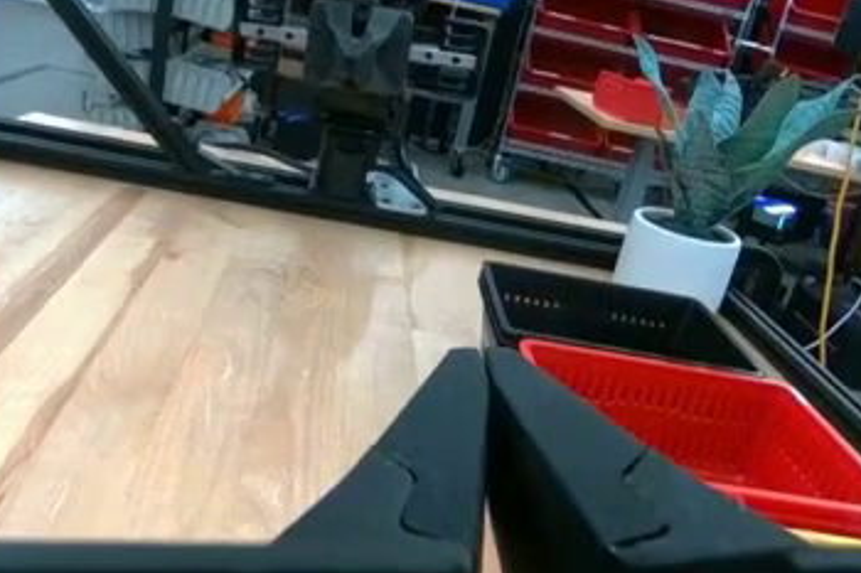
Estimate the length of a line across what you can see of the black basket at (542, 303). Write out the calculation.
Physical size ≈ 16.4 cm
Opposite edges: (483, 301), (739, 348)
Size in pixels = √((739 - 483)² + (348 - 301)²) = 260 px
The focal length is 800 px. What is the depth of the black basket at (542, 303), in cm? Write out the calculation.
Distance = focal length · physical size / size in pixels = 800 · 16.4 / 260 = 50.5 cm
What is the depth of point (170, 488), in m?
0.35
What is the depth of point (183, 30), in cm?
272.9
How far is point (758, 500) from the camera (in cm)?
31.4
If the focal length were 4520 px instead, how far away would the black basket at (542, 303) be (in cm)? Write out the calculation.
Distance = focal length · physical size / size in pixels = 4520 · 16.4 / 260 = 285.1 cm
